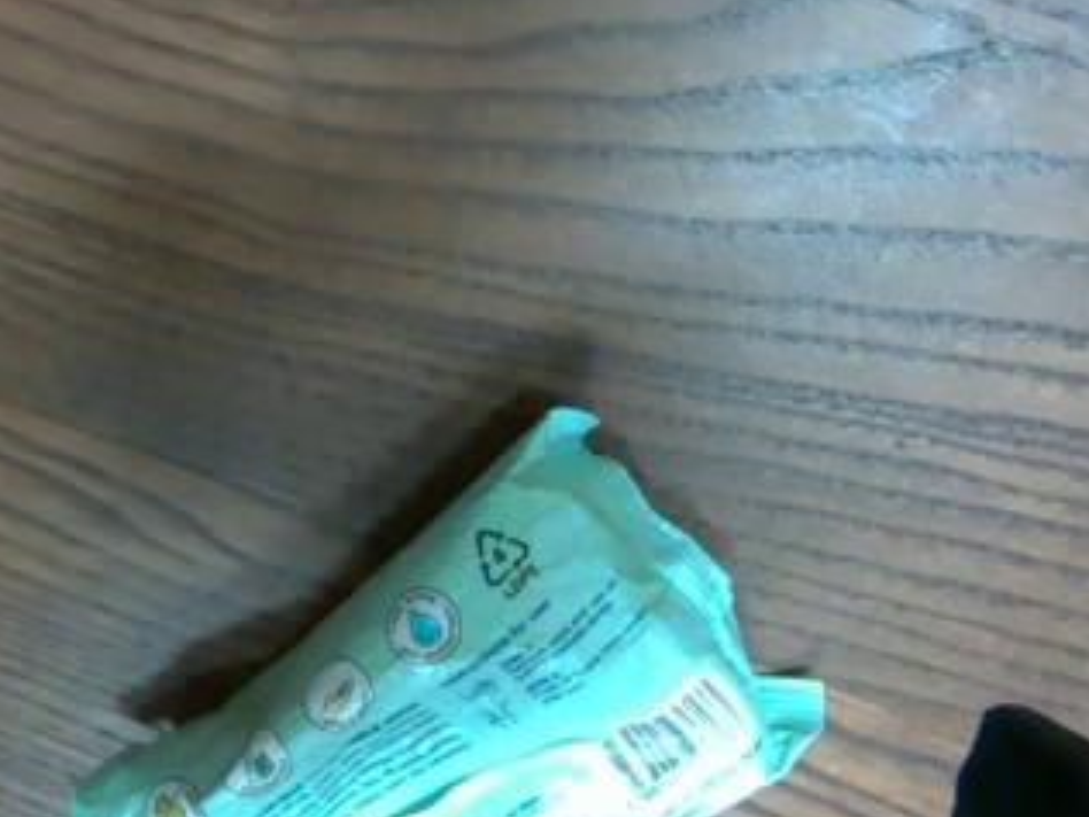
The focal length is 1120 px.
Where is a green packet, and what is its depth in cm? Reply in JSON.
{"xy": [518, 715], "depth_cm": 19.3}
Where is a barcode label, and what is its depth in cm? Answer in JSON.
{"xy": [687, 739], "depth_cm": 19.7}
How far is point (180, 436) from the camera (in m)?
0.22
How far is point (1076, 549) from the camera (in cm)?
20.3
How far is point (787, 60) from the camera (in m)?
0.19
